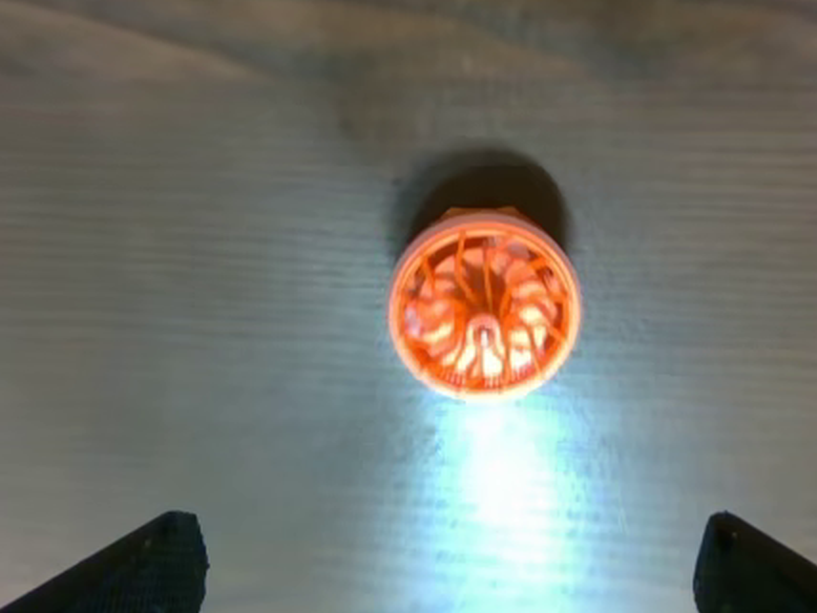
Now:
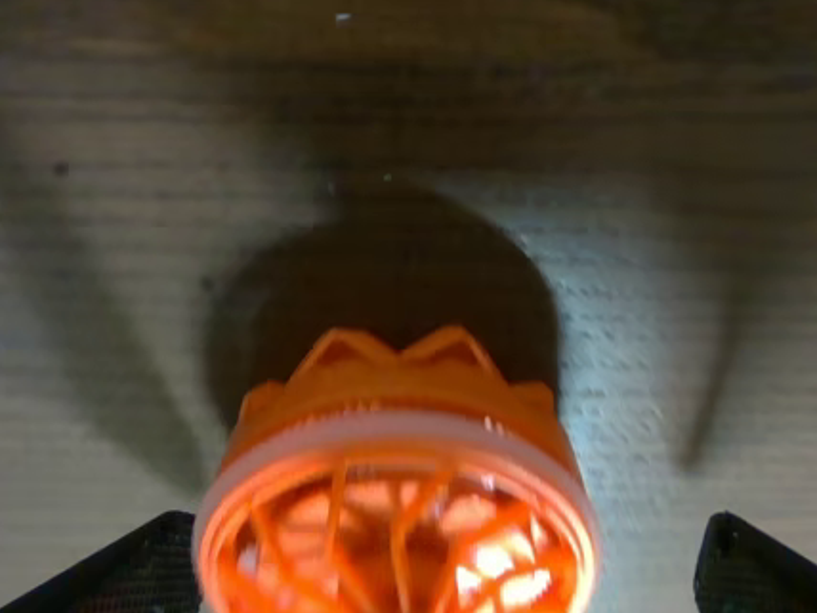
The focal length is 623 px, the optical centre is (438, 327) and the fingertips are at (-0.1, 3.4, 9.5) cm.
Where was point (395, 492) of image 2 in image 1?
[484, 254]
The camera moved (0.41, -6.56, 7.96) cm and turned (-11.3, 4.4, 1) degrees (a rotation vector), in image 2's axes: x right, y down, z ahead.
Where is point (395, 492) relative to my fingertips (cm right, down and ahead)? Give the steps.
Same point in image 1: (484, 254)
Lens distortion: small
Corrected for the turn = (484, 254) rotated by (11.3, -4.4, -1) degrees = (434, 125)
Parallax in y = 125 - 492 = -367 px
Pixels from centre = 125 - 327 = -202 px
Depth = (focal length * move down - pixels from centre * move ahead) / parallax = (623 * (-6.56) - (-202) * 7.96) / (-367) = (-4086.88 - (-1607.92)) / (-367) = -2478.96 / (-367) = 6.8 cm
Right of the camera = (x - centre x) * depth / focal length = (395 - 438) * 6.8 / 623 = -0.5 cm
Down from the camera = (y - centre y) * depth / focal length = (492 - 327) * 6.8 / 623 = 1.8 cm
Offset = (right, down, depth) - fingertips = (-0.5, 1.8, 6.8) - (-0.1, 3.4, 9.5) = (-0.4, -1.6, -2.7) cm
Between the fingers? no
